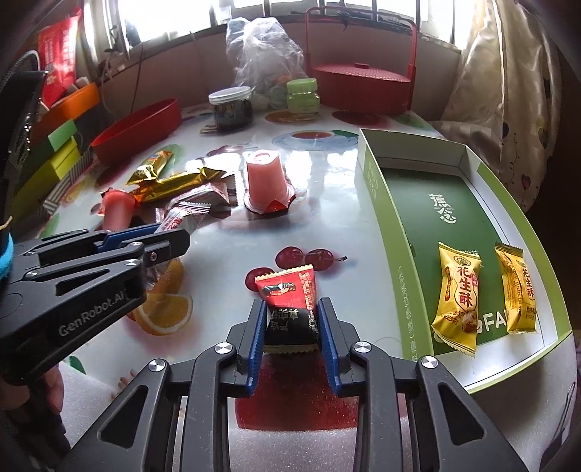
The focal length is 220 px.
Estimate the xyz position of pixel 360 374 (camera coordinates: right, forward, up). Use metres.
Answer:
(0.025, 0.067, -0.045)

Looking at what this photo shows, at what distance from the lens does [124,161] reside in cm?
30.8

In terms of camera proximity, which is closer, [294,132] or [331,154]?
[331,154]

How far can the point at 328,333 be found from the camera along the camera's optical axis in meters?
0.087

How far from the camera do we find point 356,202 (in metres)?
0.187

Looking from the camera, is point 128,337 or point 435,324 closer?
point 435,324

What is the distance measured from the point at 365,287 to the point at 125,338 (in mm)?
177

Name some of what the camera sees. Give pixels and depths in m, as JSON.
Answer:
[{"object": "green box", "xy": [374, 189], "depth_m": 0.175}]

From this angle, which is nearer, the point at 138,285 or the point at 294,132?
the point at 138,285

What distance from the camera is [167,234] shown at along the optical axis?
0.125 m

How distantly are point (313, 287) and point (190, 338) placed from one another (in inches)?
3.33

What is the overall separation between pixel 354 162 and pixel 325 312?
0.184m

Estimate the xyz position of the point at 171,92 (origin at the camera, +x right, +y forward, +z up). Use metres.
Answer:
(-0.333, 0.449, 0.434)

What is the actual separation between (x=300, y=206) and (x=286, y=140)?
13.3cm

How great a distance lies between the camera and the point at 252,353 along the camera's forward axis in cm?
7.7

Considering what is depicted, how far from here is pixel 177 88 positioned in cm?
44.5

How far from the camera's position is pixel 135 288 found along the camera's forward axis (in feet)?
0.237

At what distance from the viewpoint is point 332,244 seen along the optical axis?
0.161 m
